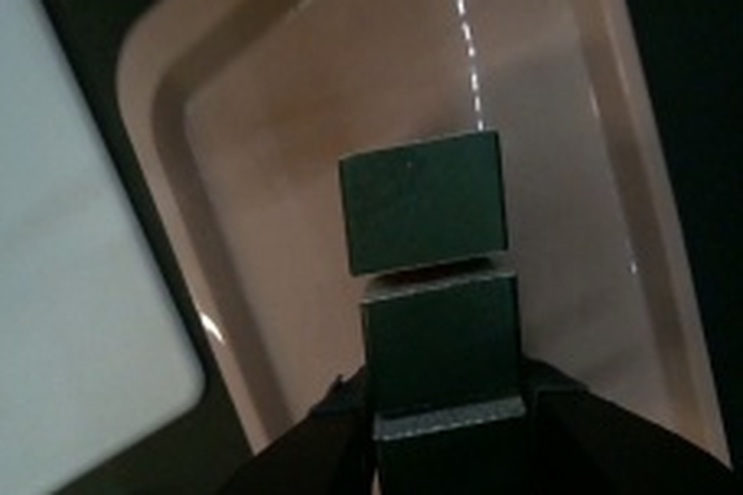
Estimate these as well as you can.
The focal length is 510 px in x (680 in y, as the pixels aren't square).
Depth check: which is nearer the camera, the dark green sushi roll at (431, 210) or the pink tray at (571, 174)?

dark green sushi roll

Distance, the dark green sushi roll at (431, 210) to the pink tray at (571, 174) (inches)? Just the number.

3.7

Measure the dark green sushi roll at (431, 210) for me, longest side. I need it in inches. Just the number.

1.2

